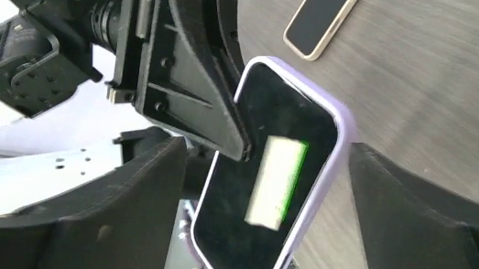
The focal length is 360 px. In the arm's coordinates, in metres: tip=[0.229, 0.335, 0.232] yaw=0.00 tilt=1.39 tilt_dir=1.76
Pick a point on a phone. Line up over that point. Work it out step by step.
Phone: at (268, 195)
Going straight down, the gripper lands at: (320, 165)
Gap right in the image: about -0.041 m
Gap up in the image: about -0.007 m
Image right, in the arm's axes = (cos(yaw), sin(yaw)) = (cos(0.00), sin(0.00)) = (1.000, 0.000)
Image up, in the arm's axes = (-sin(yaw), cos(yaw)) = (0.000, 1.000)
Move = gap right * image right + gap up * image up = -0.041 * (1.000, 0.000) + (-0.007) * (0.000, 1.000) = (-0.041, -0.007) m
New position = tip + move = (0.229, 0.335) + (-0.041, -0.007) = (0.188, 0.328) m
Length of the move = sqrt((-0.041)^2 + (-0.007)^2) = 0.042 m
Lined up before moving (within 0.02 m)? 0.042 >= 0.02, so no
